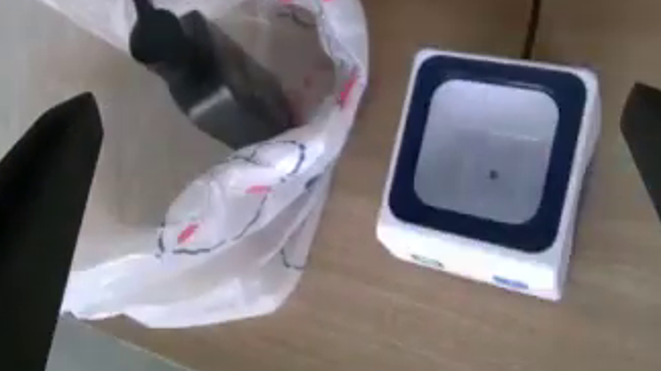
* **the point at (x=464, y=160) z distance from camera (centimetres):** 34.3
* **z offset the point at (x=337, y=213) from the point at (x=496, y=243) (centimetres):** 8.3
* **estimated depth of the point at (x=606, y=7) (centimetres):** 38.3
